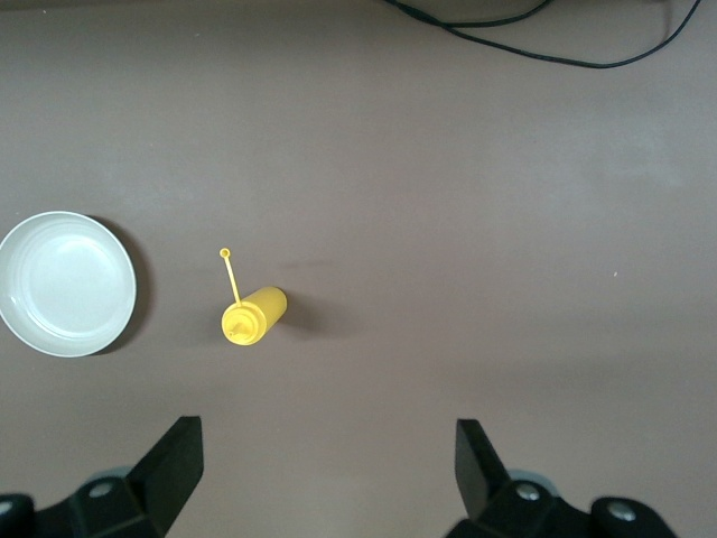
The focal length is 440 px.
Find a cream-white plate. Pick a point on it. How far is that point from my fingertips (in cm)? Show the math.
Where the fingertips would meet: at (332, 428), depth ≈ 16.4 cm
Cream-white plate: at (68, 283), depth ≈ 59.9 cm
Forward = object depth − fingertip depth = 59.9 − 16.4 = 43.5 cm
Right of the fingertips ≈ -39.7 cm
Down from the fingertips ≈ -4.3 cm
Total distance = √(forward² + right² + down²) = √(43.5² + (-39.7)² + (-4.3)²) = 59.0 cm
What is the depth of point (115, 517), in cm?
9.5
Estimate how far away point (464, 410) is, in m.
0.601
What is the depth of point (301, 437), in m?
0.615
